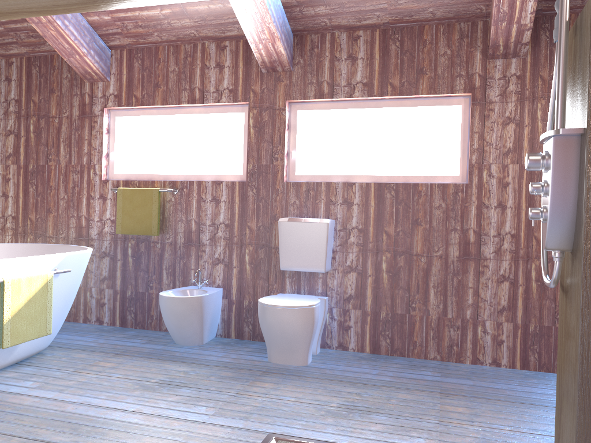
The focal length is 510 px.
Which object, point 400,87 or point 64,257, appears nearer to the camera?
point 64,257

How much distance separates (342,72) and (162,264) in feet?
6.46

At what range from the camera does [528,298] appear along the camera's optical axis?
3197 mm

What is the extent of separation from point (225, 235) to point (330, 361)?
3.98 ft

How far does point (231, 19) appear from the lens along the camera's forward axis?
3592mm

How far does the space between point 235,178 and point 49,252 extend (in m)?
1.50

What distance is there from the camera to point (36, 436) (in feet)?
6.75

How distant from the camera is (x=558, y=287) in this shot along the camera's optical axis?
124 inches

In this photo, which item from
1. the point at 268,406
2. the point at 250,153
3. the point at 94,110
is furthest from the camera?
the point at 94,110

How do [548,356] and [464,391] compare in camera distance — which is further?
[548,356]

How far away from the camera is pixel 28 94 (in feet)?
14.3

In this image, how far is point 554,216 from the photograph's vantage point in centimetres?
134

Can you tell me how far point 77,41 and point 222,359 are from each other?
251 cm

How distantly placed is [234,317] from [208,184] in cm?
101

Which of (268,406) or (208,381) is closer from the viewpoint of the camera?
(268,406)

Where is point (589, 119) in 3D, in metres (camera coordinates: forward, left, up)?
(1.24, -0.71, 0.25)

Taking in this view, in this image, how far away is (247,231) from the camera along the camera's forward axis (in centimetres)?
375

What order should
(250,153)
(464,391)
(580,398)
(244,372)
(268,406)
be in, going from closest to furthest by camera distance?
1. (580,398)
2. (268,406)
3. (464,391)
4. (244,372)
5. (250,153)

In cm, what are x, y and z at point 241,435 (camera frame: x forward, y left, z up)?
(213, 22, -89)

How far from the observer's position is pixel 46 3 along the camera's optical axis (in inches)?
104

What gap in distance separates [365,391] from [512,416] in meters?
0.72

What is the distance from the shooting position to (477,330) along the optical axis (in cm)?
328

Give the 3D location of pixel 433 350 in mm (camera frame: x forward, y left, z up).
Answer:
(3364, -908, -848)
